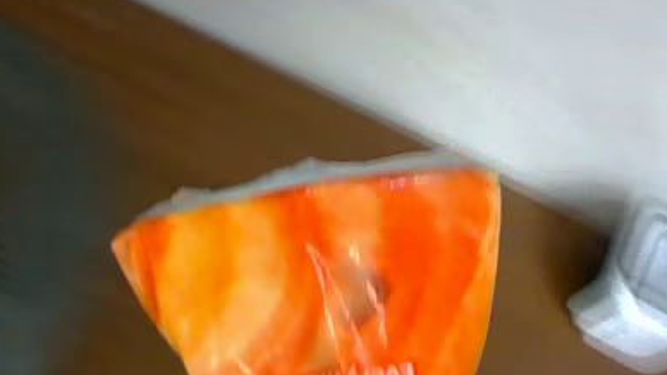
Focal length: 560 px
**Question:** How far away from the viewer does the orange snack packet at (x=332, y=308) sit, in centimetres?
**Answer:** Somewhere near 6.5 centimetres.

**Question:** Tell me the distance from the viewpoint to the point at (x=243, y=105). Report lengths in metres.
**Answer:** Around 0.547 metres.

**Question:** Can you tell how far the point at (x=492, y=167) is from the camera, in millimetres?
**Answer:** It's roughly 601 millimetres from the lens.

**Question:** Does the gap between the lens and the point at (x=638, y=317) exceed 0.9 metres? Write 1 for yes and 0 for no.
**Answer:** 0

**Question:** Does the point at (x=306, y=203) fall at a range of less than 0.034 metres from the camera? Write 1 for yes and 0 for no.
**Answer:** 0

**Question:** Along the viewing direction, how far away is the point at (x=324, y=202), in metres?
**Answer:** It's roughly 0.068 metres from the lens.

